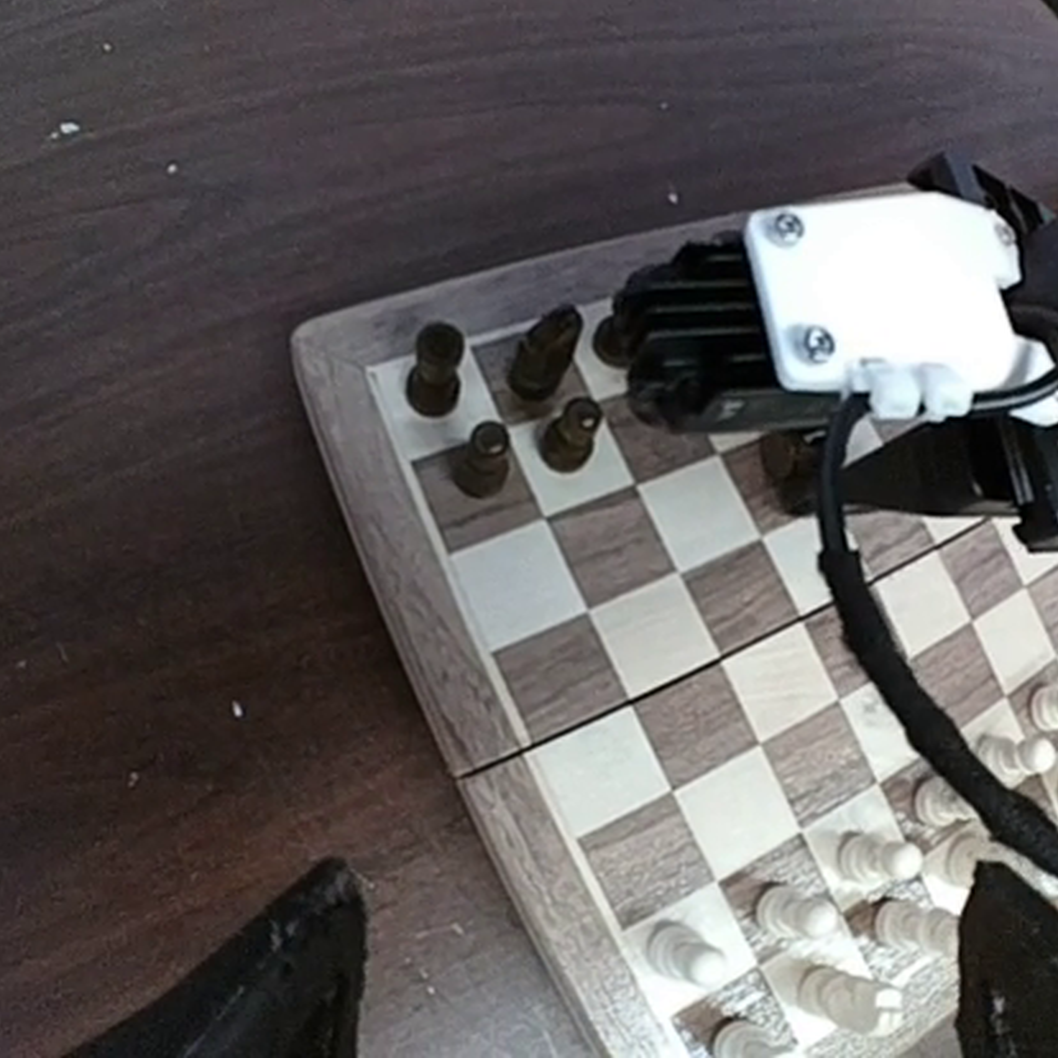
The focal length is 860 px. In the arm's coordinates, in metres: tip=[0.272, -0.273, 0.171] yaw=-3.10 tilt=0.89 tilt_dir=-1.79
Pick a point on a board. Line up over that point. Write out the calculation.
Board: at (660, 724)
Where the gripper would land: (512, 865)
Offset right in the image ~ 0.041 m
Offset up in the image ~ 0.041 m
Image right, in the arm's axes = (cos(yaw), sin(yaw)) = (cos(-3.10), sin(-3.10)) = (-0.999, -0.042)
Image up, in the arm's axes = (-sin(yaw), cos(yaw)) = (0.042, -0.999)
Move = offset right * image right + offset up * image up = 0.041 * (-0.999, -0.042) + 0.041 * (0.042, -0.999) = (-0.039, -0.043) m
New position = tip + move = (0.272, -0.273) + (-0.039, -0.043) = (0.233, -0.316) m
Distance to move = sqrt((-0.039)**2 + (-0.043)**2) = 0.058 m
Lined up already (within 0.02 m)? 0.058 >= 0.02, so no
